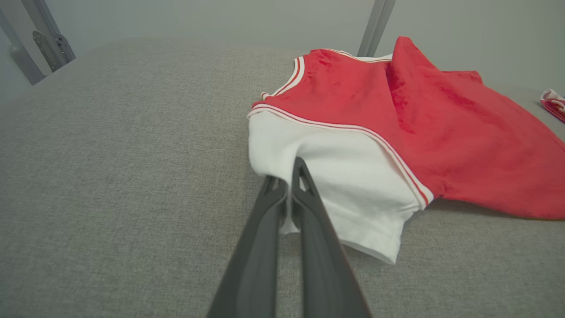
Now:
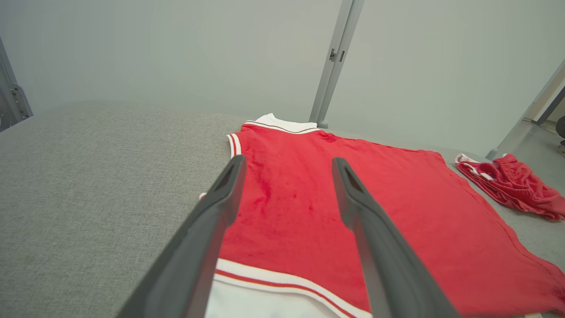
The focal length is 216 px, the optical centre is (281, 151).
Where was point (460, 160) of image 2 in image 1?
[546, 98]
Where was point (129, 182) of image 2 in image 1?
[193, 109]
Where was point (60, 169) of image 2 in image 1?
[122, 97]
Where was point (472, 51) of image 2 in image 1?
out of view
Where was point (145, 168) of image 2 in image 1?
[206, 96]
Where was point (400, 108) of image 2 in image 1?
[465, 43]
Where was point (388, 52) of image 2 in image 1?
out of view
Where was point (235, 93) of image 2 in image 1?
[274, 31]
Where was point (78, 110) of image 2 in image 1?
[125, 45]
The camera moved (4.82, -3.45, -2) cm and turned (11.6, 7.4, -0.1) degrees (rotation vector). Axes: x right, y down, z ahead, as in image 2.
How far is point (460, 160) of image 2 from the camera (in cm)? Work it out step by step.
In image 1: (546, 98)
Lens distortion: too large to triangulate
Depth ≈ 43.8 cm
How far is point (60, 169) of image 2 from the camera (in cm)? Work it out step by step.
In image 1: (122, 97)
Lens distortion: too large to triangulate
Depth ≈ 23.2 cm
